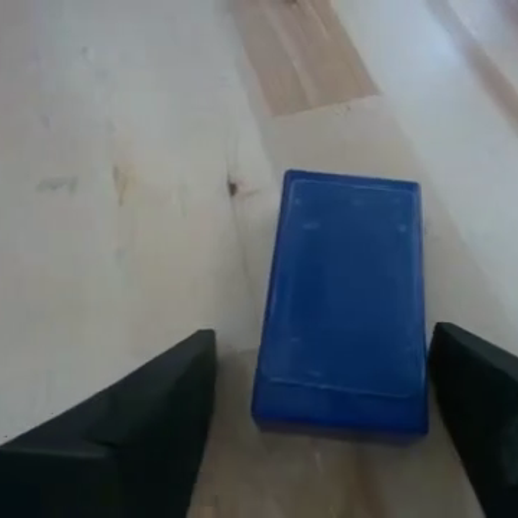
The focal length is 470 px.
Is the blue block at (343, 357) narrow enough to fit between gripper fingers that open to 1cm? no
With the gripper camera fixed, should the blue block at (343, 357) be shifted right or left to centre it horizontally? left
